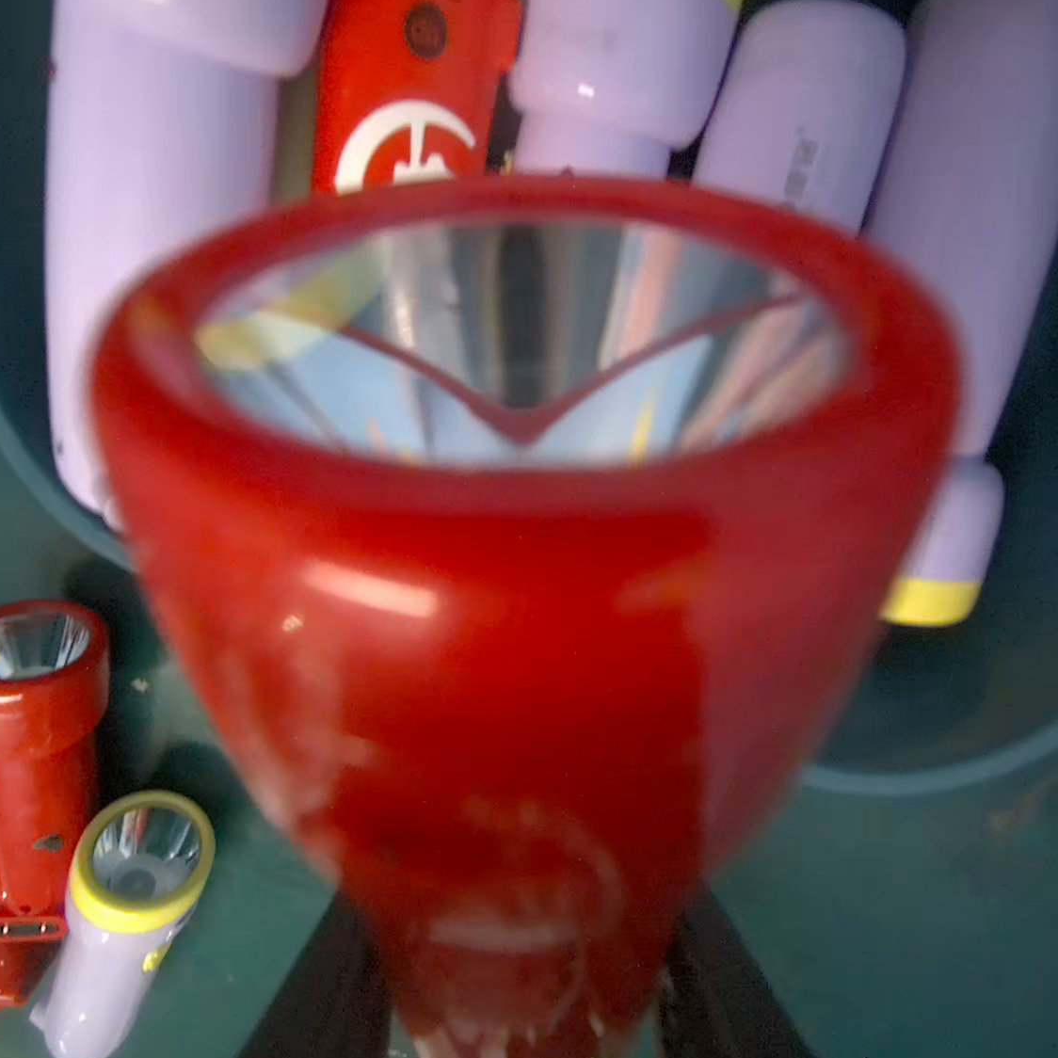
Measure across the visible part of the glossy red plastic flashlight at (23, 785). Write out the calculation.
True size ≈ 12.3 cm
Opposite edges: (23, 601), (23, 939)
Size in the image = 939 - 601 = 338 px
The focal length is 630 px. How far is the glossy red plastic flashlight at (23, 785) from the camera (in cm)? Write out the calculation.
Depth = focal length · true size / size in the image = 630 · 12.3 / 338 = 22.9 cm
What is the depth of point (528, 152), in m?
0.13
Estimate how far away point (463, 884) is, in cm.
6.3
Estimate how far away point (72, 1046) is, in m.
0.26
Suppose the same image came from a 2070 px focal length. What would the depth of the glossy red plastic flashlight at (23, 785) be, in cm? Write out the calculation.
Depth = focal length · true size / size in the image = 2070 · 12.3 / 338 = 75.3 cm
